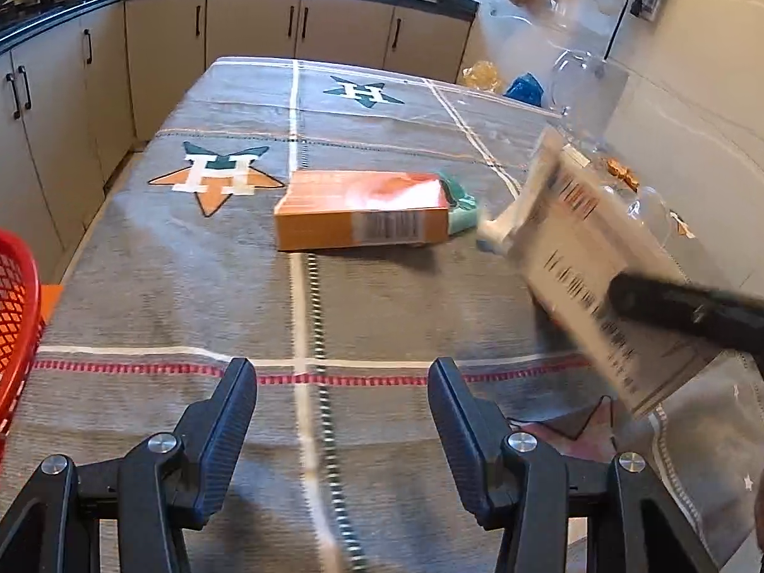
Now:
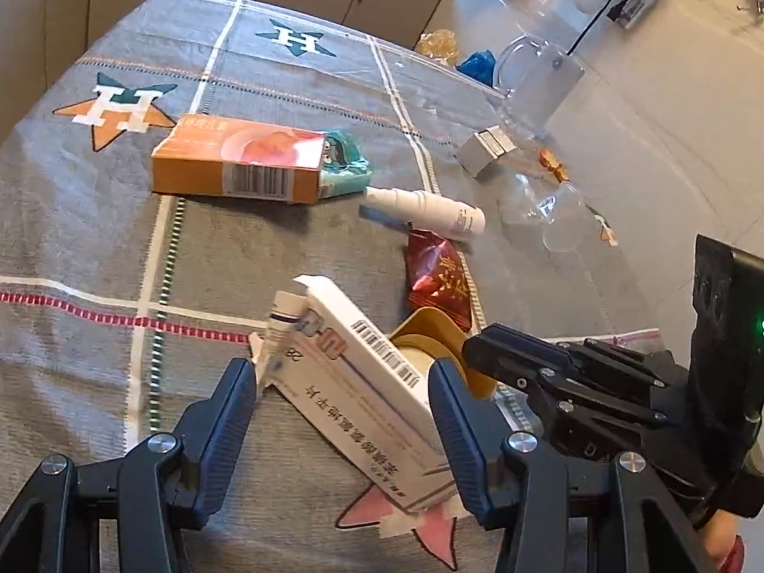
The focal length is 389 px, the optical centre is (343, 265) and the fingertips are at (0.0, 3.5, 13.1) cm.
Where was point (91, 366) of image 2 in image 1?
[255, 430]
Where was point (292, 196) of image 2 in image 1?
[424, 236]
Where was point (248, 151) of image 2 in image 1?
[373, 199]
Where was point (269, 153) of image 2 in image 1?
[392, 199]
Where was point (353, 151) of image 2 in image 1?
[458, 189]
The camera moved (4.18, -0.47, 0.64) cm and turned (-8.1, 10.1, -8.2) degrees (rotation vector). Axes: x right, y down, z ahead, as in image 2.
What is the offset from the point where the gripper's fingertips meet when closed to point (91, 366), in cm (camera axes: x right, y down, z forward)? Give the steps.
Match in image 1: (255, 430)
Lens distortion: too large to triangulate
Estimated depth ≈ 14.4 cm
Right of the camera ≈ -11.4 cm
Down from the camera ≈ 4.6 cm
Offset = (right, down, depth) - fingertips = (-11.4, 4.6, 14.4) - (0.0, 3.5, 13.1) = (-11.4, 1.1, 1.3) cm
Would the fingertips close on that exact spot? no
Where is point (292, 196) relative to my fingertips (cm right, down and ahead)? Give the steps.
Match in image 1: (424, 236)
Lens distortion: small
Without the rotation = (424, 236) rotated by (8.1, -10.1, 8.2) degrees = (362, 188)
Parallax in x = 362 - 292 = 70 px
Pixels from centre = 362 - 343 = 19 px
Depth = (focal length · move right - pixels from centre · move ahead) / parallax = (389 · 4.18 - 19 · 0.64) / 70 = (1626.02 - 12.16) / 70 = 1613.86 / 70 = 23.1 cm
Right of the camera = (x - centre x) · depth / focal length = (292 - 343) · 23.1 / 389 = -3.0 cm
Down from the camera = (y - centre y) · depth / focal length = (196 - 265) · 23.1 / 389 = -4.1 cm
Offset = (right, down, depth) - fingertips = (-3.0, -4.1, 23.1) - (0.0, 3.5, 13.1) = (-3.0, -7.6, 10.0) cm
Would the fingertips close on that exact spot? no
